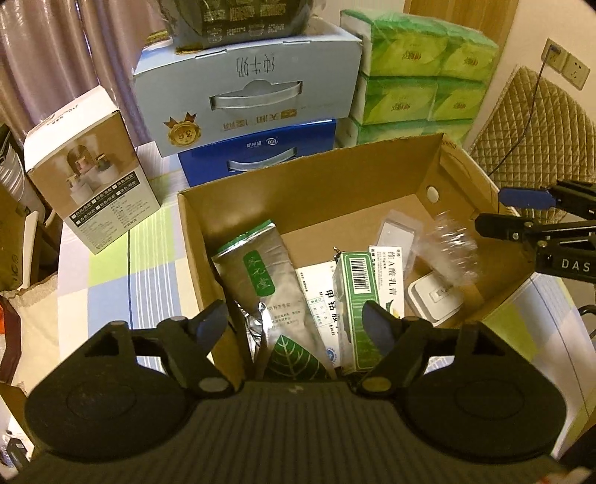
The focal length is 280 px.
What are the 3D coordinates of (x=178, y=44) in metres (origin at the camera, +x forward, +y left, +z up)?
(0.245, 0.138, 0.228)

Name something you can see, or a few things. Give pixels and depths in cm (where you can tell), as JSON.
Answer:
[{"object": "open brown cardboard box", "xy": [309, 179], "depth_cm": 31.0}, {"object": "crinkly clear plastic bag", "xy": [449, 253]}]

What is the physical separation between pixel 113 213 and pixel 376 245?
382 mm

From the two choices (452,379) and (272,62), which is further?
(272,62)

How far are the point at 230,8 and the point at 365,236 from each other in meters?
0.343

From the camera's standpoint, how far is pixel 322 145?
42.5 centimetres

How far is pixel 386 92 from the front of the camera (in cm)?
35.4

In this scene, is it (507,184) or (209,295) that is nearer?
(209,295)

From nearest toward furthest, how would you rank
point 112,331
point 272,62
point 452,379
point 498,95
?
point 452,379, point 112,331, point 272,62, point 498,95

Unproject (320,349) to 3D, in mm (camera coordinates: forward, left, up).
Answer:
(253, -24, -107)

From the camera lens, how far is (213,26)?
22.8 cm

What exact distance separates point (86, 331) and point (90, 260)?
0.382ft

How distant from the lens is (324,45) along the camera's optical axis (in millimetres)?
280

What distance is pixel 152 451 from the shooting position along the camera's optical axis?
3.6cm

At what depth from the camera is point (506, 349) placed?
0.064 m

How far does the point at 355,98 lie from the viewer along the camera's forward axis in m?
0.372

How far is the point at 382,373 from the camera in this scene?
64mm

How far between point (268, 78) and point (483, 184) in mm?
298
